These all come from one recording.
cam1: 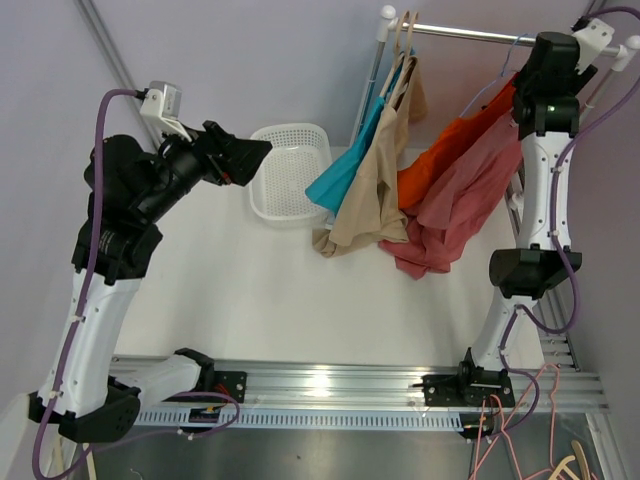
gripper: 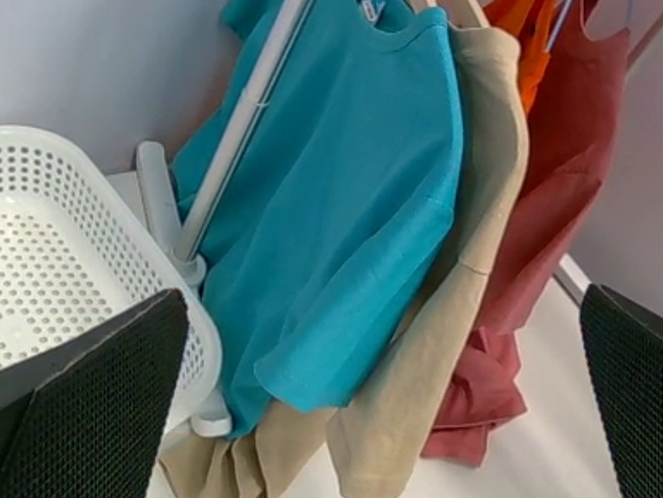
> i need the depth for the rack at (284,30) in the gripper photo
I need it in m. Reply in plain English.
Looking through the camera, the rack at (284,30) in the gripper photo is about 0.498 m away.
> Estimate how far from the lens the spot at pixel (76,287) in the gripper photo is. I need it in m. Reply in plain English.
The spot at pixel (76,287) in the gripper photo has a depth from the camera of 0.703 m.
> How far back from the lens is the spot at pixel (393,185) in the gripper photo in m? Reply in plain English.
From where the picture was taken, the spot at pixel (393,185) in the gripper photo is about 0.404 m away.
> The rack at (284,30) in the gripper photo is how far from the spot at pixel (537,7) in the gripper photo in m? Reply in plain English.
The estimated distance from the rack at (284,30) in the gripper photo to the spot at pixel (537,7) in the gripper photo is 0.312 m.
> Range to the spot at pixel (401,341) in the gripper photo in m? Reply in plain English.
Relative to the camera, the spot at pixel (401,341) in the gripper photo sits at a depth of 0.417 m.
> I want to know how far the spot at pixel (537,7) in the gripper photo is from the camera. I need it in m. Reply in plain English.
The depth of the spot at pixel (537,7) in the gripper photo is 0.668 m.
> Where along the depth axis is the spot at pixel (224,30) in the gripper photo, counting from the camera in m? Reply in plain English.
The scene depth at the spot at pixel (224,30) in the gripper photo is 0.742 m.
